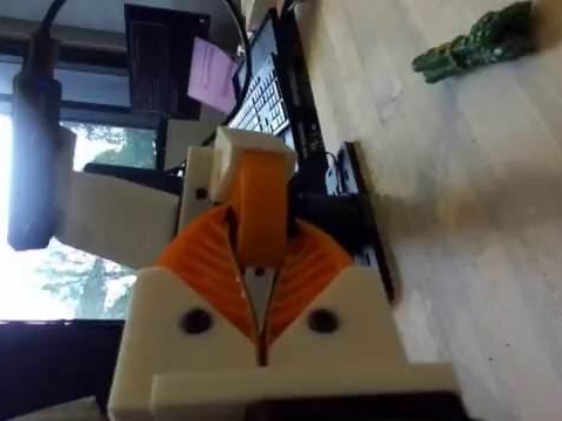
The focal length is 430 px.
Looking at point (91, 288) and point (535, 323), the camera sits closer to point (535, 323).
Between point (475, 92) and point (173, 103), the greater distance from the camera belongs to point (173, 103).
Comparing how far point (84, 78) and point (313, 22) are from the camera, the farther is point (84, 78).
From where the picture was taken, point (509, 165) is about 29.6 centimetres away.
